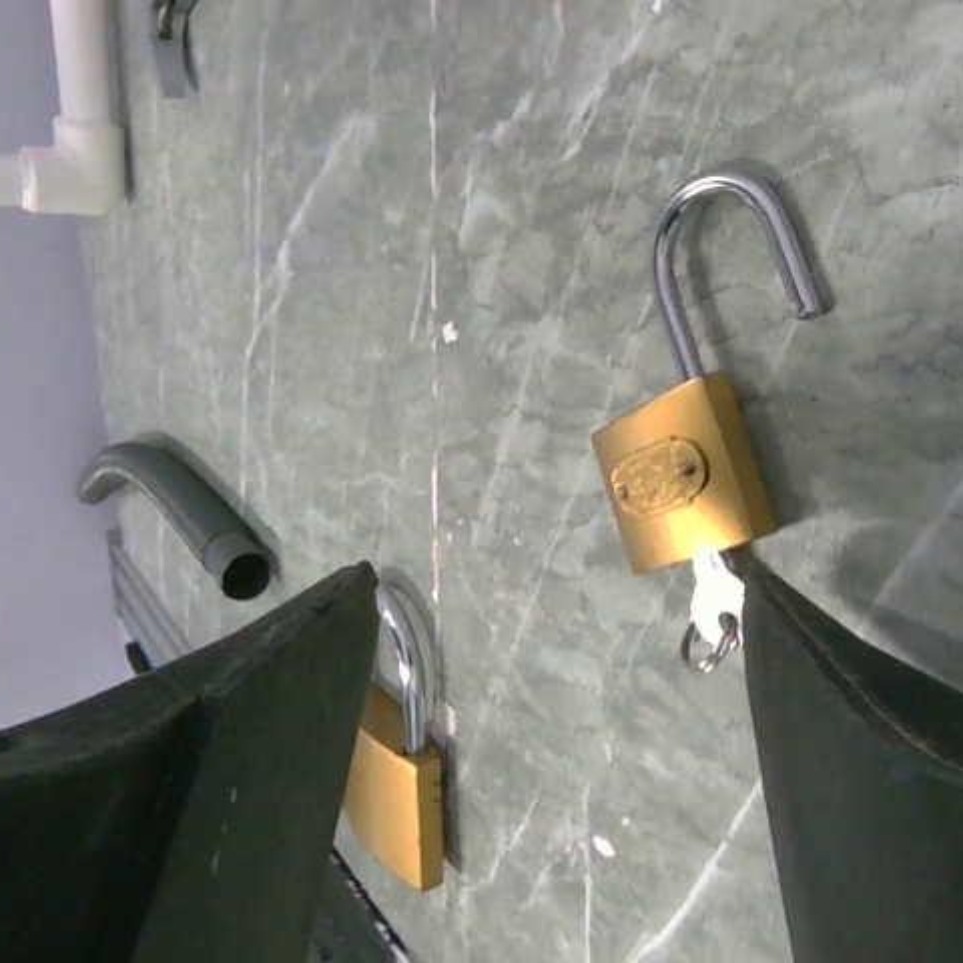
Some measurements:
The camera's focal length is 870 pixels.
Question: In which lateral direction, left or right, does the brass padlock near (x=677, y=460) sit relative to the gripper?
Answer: Right

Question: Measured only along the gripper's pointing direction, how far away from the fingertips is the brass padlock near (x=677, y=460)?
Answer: 1.0 inches

